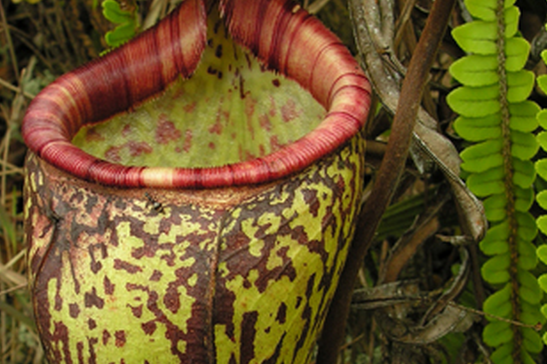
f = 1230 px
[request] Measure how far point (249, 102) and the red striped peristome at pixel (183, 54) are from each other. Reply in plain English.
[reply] Around 2.3 cm.
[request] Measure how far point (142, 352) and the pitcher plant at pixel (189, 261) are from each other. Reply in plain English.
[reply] Around 2.2 cm.
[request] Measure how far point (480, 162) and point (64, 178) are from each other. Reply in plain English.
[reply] Around 11.1 cm.
